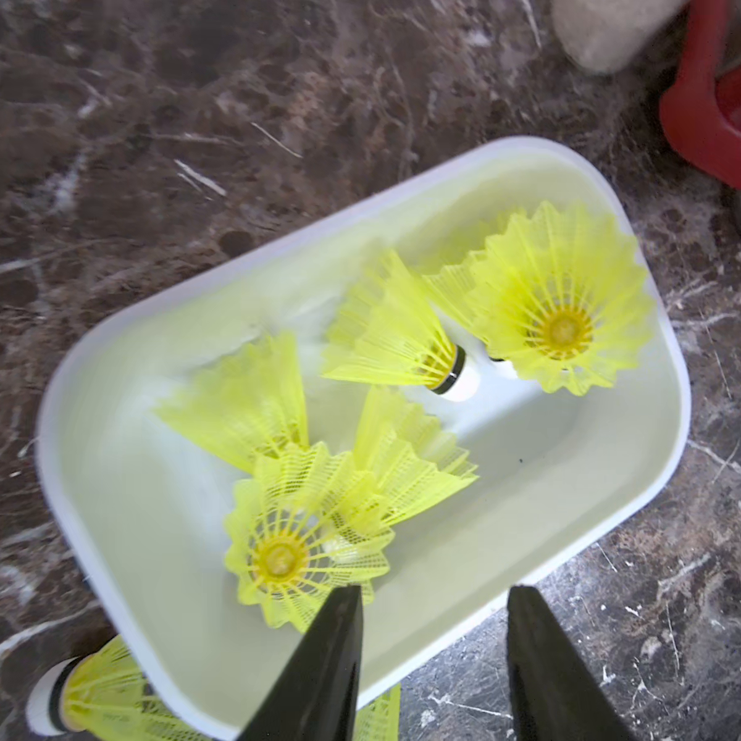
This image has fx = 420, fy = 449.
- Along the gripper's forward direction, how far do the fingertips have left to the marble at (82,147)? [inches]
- ~6.2 inches
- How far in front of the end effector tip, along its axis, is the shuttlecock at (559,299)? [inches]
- ~4.3 inches
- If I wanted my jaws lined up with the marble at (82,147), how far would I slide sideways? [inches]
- 6.6 inches left
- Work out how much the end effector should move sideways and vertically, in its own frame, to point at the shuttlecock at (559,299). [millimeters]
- 55 millimeters right / 33 millimeters up
